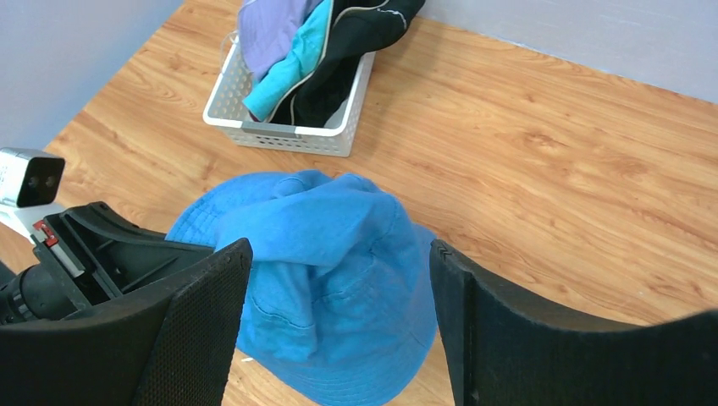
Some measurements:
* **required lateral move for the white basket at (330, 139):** left
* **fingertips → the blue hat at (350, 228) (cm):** 5.9
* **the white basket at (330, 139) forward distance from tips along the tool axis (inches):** 11.8
